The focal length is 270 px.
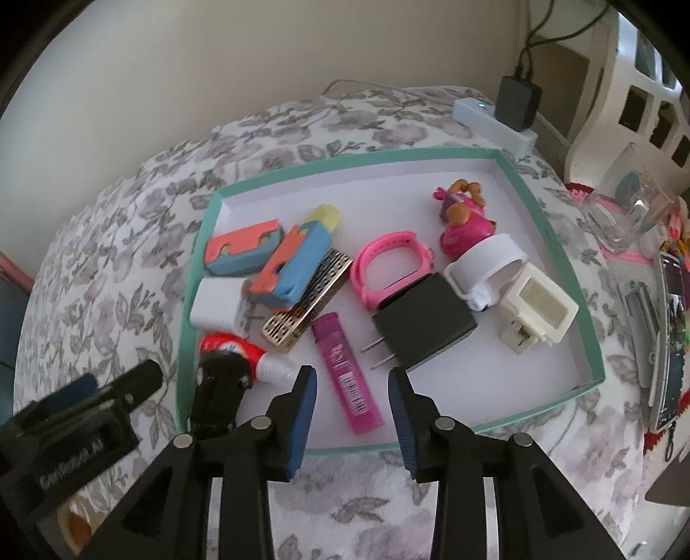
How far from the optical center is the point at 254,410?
0.542ft

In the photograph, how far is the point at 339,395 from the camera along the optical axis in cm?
15.6

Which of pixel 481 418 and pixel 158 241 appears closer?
pixel 481 418

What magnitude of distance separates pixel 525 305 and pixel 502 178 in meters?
0.146

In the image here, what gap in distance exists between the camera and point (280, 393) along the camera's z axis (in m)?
0.169

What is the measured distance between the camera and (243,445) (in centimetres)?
6.5

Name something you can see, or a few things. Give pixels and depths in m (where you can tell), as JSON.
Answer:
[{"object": "red-and-white tube", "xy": [242, 351]}, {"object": "black adapter", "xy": [518, 104]}, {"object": "pink tube", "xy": [345, 371], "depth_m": 0.158}, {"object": "clear container", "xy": [625, 211]}, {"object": "teal-rimmed white tray", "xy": [553, 243], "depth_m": 0.160}, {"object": "white power strip", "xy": [494, 125], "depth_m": 0.233}]

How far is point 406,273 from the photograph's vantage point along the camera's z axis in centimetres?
19.0

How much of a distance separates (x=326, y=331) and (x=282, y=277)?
4.4cm

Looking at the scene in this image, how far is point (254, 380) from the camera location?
0.156 m

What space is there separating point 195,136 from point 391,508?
604 mm

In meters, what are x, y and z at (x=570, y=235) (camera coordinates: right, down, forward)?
(0.217, -0.067, 0.187)

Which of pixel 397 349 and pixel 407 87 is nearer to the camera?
pixel 397 349

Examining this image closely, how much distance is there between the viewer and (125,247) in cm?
27.0

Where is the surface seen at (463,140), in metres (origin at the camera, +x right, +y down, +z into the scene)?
(0.138, -0.198, 0.256)

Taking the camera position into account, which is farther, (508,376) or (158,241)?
(158,241)

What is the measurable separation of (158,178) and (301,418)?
474 millimetres

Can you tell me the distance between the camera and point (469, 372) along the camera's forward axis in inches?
6.16
